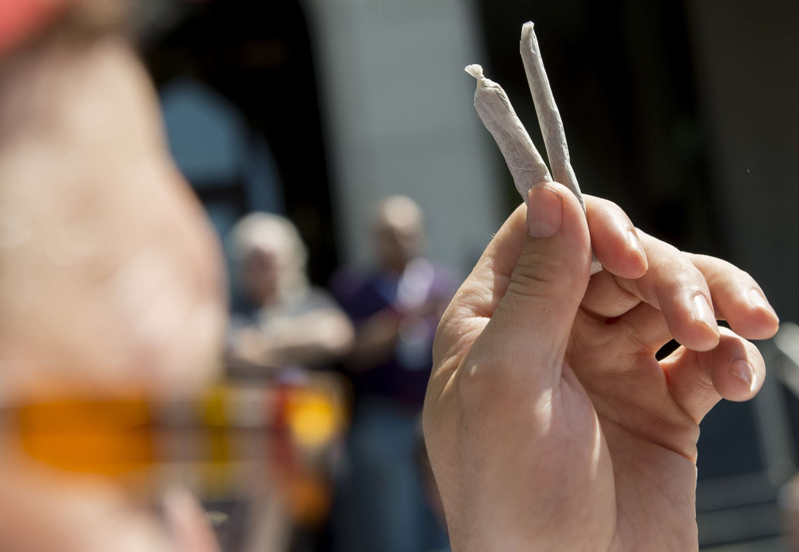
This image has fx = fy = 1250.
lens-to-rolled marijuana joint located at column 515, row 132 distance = 39.0 cm
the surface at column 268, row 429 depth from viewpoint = 58.4 cm
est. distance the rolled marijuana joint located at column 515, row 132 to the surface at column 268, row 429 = 24.6 cm
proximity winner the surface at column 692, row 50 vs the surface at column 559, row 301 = the surface at column 559, row 301
